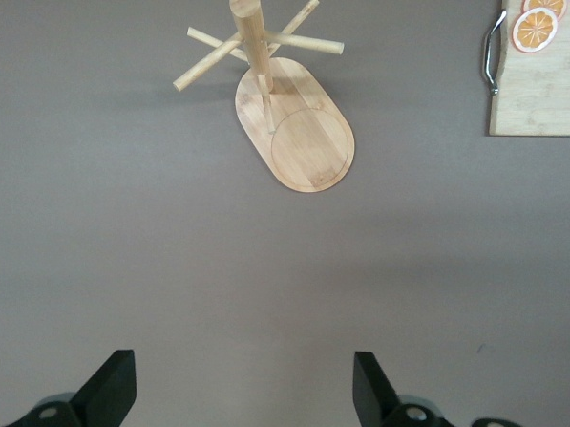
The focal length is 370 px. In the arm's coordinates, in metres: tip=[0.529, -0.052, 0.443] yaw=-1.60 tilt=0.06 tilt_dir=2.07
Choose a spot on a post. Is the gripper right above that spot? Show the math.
Post: at (248, 24)
Spot straight below the gripper: (274, 239)
Error right in the image: about -0.010 m
Error up in the image: about 0.217 m
Image right, in the arm's axes = (cos(yaw), sin(yaw)) = (cos(-1.60), sin(-1.60)) = (-0.029, -1.000)
Image up, in the arm's axes = (-sin(yaw), cos(yaw)) = (1.000, -0.029)
Move = error right * image right + error up * image up = -0.010 * (-0.029, -1.000) + 0.217 * (1.000, -0.029) = (0.217, 0.004) m
Goal = tip + move = (0.529, -0.052) + (0.217, 0.004) = (0.746, -0.048) m
Distance to move = sqrt(0.217^2 + 0.004^2) = 0.217 m
Lined up (within 0.02 m)? 0.217 >= 0.02, so no
